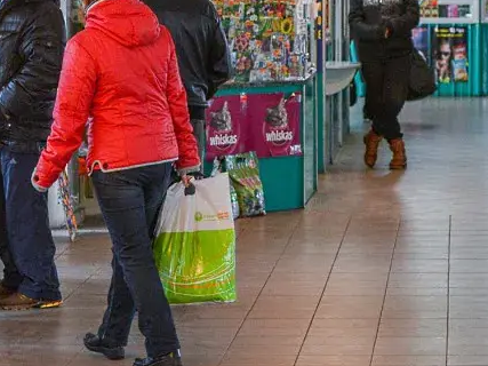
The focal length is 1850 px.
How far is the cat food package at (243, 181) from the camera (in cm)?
1058.6
